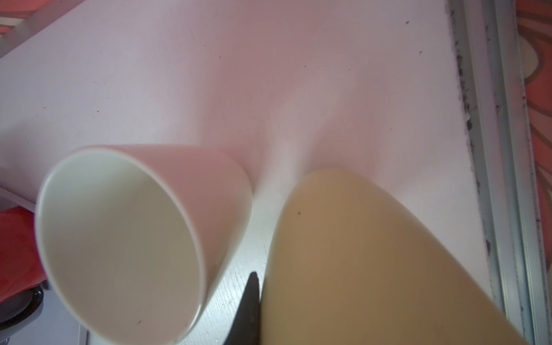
How far away does point (x=341, y=162) sit from the point where this was shot? -> 14.6 cm
Distance of point (x=448, y=48) from the lens? -> 12.3 cm
the depth at point (x=327, y=138)? -> 14.5 cm
For this image, determine the depth of point (x=145, y=115). -> 17.9 cm
Roughly how much farther back than point (x=273, y=28) is point (x=105, y=15)? -> 2.9 cm
